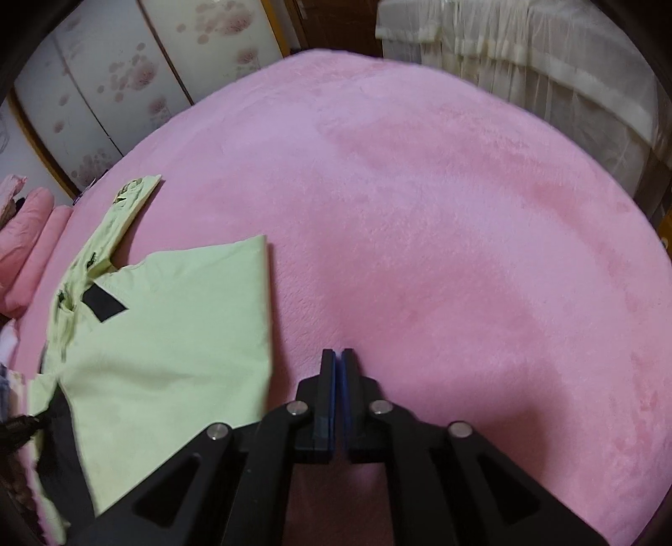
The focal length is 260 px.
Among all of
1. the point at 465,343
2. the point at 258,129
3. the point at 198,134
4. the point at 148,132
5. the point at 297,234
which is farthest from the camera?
the point at 148,132

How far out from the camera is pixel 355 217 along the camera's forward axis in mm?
141

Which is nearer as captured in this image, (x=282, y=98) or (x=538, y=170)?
(x=538, y=170)

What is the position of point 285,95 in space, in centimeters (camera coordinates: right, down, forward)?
(-8.1, -32.3, 33.2)

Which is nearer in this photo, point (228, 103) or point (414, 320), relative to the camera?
point (414, 320)

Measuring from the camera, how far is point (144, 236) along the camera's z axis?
0.206 metres

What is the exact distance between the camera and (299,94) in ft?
1.024

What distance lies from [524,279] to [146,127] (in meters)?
2.171

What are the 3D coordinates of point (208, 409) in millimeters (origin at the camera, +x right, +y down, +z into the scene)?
(-60, 57, 102)

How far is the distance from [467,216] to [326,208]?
0.270 feet

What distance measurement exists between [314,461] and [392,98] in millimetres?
315

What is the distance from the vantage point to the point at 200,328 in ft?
0.409

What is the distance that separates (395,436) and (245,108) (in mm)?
510

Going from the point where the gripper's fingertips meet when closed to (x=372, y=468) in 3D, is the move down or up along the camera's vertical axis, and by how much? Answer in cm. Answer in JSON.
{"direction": "down", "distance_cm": 3.5}

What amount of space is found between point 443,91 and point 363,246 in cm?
25.0

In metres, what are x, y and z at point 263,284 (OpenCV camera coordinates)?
(-0.037, -0.003, 0.132)

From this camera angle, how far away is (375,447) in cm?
6.4

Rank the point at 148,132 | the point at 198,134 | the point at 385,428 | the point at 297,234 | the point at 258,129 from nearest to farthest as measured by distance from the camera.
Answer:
the point at 385,428
the point at 297,234
the point at 258,129
the point at 198,134
the point at 148,132

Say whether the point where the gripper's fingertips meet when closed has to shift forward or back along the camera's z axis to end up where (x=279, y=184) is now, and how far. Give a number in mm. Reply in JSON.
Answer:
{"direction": "forward", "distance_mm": 50}

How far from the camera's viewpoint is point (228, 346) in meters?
0.117

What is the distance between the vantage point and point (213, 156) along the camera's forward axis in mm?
262

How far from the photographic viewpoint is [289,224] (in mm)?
152

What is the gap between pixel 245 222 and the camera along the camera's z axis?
16.6 centimetres

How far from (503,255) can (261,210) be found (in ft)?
0.503

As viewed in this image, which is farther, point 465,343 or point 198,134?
point 198,134

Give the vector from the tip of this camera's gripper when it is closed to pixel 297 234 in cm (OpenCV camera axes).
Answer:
(-2.3, -6.8, 1.6)

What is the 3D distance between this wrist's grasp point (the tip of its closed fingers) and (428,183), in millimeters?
117
